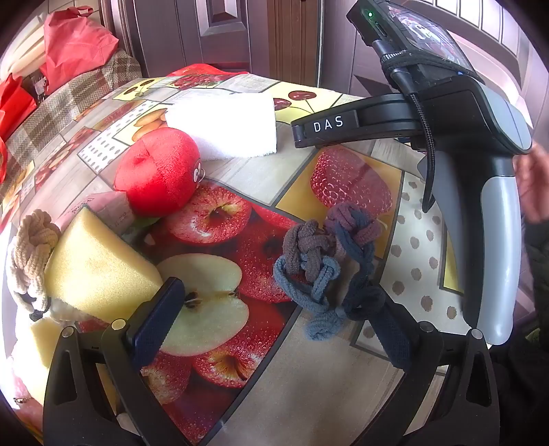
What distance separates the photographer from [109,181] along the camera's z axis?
0.574 feet

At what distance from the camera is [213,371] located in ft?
0.284

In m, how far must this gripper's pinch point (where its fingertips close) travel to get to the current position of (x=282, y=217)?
0.041

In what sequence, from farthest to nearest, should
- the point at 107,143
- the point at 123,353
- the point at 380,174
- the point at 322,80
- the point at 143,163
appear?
1. the point at 322,80
2. the point at 107,143
3. the point at 380,174
4. the point at 143,163
5. the point at 123,353

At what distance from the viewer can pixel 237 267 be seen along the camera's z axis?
0.120m

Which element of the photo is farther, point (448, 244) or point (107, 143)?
point (107, 143)

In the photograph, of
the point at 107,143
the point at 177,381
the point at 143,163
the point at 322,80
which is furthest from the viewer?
the point at 322,80

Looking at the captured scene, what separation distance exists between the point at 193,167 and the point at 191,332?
0.343 feet

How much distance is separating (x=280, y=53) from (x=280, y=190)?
37.8cm

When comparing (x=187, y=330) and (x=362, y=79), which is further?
(x=362, y=79)

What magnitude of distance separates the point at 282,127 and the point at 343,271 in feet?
0.504

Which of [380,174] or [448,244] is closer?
[448,244]

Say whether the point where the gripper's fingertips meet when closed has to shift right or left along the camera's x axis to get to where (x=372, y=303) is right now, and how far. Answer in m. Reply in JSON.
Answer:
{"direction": "right", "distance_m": 0.046}

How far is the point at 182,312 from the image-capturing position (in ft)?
0.342

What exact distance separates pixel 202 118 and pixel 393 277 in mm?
168

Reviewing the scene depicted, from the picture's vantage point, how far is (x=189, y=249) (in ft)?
0.414

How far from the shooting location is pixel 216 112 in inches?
5.21

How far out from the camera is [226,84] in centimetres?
27.9

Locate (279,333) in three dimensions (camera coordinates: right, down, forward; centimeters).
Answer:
(0.4, 5.6, 9.8)

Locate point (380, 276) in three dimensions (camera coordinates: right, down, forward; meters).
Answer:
(0.066, 0.031, 0.114)

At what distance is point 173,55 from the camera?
537 millimetres

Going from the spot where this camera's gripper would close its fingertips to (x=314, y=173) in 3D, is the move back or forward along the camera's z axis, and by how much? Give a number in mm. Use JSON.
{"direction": "forward", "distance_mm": 29}

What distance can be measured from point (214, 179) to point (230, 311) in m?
0.102

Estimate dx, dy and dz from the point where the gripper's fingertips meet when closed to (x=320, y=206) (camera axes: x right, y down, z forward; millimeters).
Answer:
(34, -47, 12)

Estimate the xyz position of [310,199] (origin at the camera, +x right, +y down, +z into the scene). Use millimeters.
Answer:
(27, -17, 146)

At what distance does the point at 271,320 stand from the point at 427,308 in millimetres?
98

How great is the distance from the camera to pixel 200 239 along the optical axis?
0.130m
